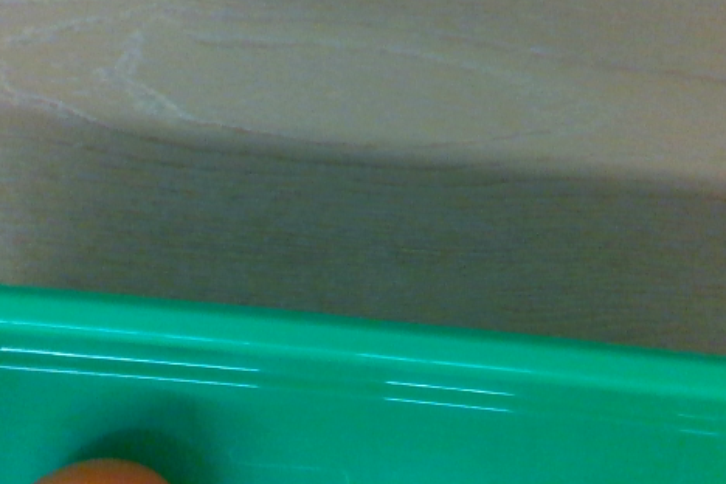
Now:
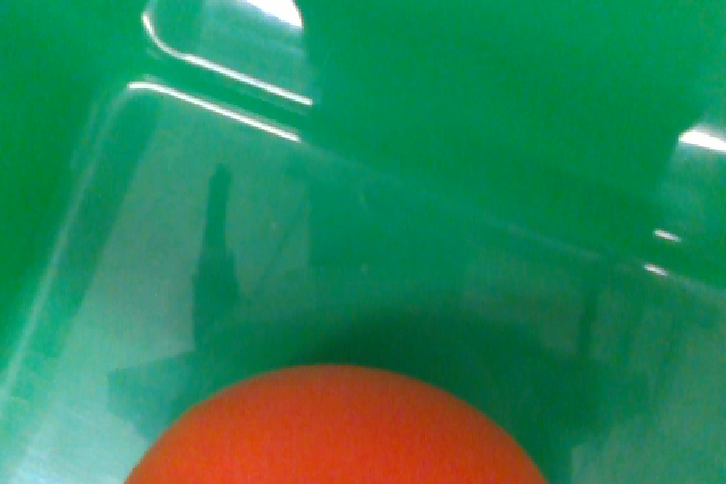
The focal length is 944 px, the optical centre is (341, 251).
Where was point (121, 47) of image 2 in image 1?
out of view
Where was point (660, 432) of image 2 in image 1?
[235, 451]
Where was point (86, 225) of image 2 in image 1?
out of view
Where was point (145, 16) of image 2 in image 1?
out of view
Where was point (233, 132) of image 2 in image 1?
[16, 374]
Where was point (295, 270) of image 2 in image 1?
[59, 427]
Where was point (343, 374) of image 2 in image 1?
[74, 466]
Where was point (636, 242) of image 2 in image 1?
[203, 374]
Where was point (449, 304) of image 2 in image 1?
[131, 423]
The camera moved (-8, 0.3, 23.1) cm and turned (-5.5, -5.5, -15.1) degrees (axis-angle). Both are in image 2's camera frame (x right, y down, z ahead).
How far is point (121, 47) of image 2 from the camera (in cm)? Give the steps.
In image 1: out of view, so can't triangulate
Depth ≈ 17.0 cm
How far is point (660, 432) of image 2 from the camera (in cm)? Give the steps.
In image 1: (235, 451)
Lens distortion: small
Without the rotation = (235, 451) rotated by (5.5, 5.5, 15.1) degrees = (290, 336)
Disparity in x = 290 − 660 = -370 px
Pixels from centre = 290 − 341 = -51 px
Depth = (focal length × move right − pixels from centre × move ahead) / disparity = (944 × (-8) − (-51) × 23.1) / (-370) = (-7552 − (-1178.1)) / (-370) = -6373.9 / (-370) = 17.2 cm
